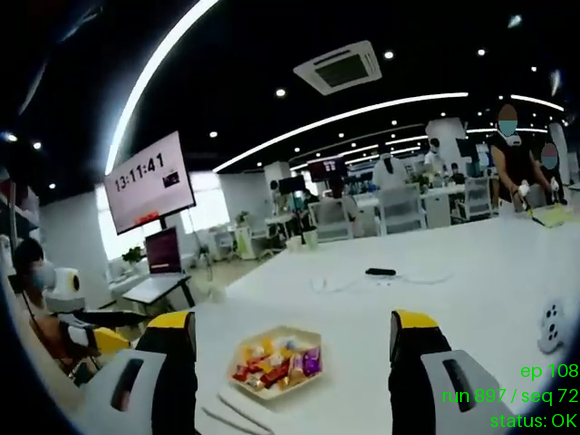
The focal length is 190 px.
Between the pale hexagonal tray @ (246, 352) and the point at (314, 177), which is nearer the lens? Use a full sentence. Of the point at (314, 177) and the pale hexagonal tray @ (246, 352), the one in front from the camera's view is the pale hexagonal tray @ (246, 352).
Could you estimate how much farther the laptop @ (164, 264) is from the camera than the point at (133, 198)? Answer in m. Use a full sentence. Along the optical axis, the laptop @ (164, 264) lies beyond the point at (133, 198) by 0.117 m.
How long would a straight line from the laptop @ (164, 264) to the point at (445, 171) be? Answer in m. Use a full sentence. Measured in 3D, the distance from the laptop @ (164, 264) to the point at (445, 171) is 4.633 m.
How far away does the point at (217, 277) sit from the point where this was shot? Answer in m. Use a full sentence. The camera is separated from the point at (217, 277) by 3.409 m.
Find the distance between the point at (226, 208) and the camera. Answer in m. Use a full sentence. The z-distance from the camera to the point at (226, 208) is 5.469 m.
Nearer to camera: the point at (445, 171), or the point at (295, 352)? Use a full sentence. The nearer to the camera, of the point at (445, 171) and the point at (295, 352), is the point at (295, 352).
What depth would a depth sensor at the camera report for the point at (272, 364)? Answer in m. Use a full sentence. In camera coordinates, the point at (272, 364) has a depth of 0.295 m.
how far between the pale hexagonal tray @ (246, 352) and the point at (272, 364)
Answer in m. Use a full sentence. The pale hexagonal tray @ (246, 352) and the point at (272, 364) are 0.098 m apart.
